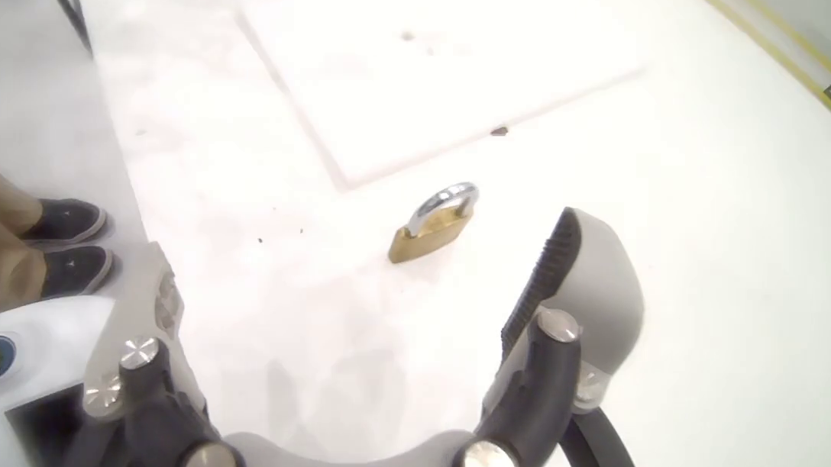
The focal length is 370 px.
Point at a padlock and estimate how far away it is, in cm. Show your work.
Pixel: (434, 224)
Edge pixels: (396, 263), (474, 186)
Apparent size = sqrt((474 - 396)^2 + (263 - 186)^2) = 110 px
Real size ≈ 6.2 cm
Distance = focal length * real size / apparent size = 370 * 6.2 / 110 = 20.9 cm
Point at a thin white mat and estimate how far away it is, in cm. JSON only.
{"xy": [429, 59], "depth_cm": 28.9}
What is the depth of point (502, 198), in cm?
24.0
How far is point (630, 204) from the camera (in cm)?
24.6
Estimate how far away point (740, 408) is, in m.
0.192
